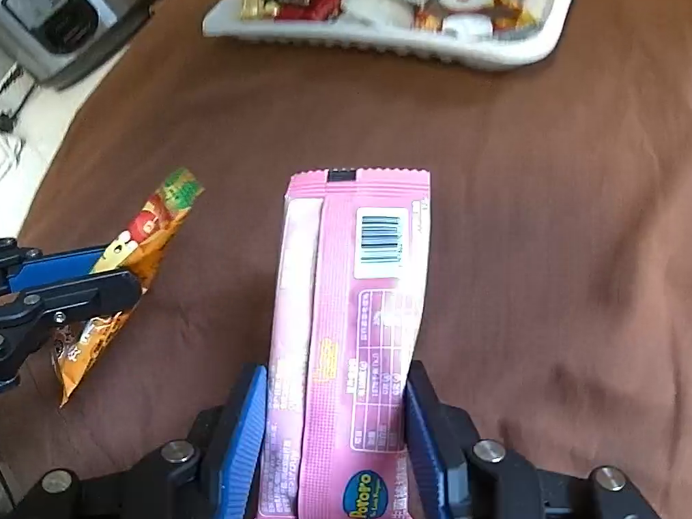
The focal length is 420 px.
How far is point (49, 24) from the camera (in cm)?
32.9
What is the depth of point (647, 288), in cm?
13.2
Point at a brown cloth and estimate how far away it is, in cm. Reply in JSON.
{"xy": [649, 284], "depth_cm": 13.3}
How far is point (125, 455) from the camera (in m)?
0.183
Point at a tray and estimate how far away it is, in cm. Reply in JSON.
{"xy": [346, 32], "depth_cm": 22.0}
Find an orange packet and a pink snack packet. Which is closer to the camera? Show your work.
Orange packet: at (137, 251), depth ≈ 16.9 cm
Pink snack packet: at (353, 254), depth ≈ 12.4 cm
Comparison: 12.4 < 16.9
Closer: pink snack packet
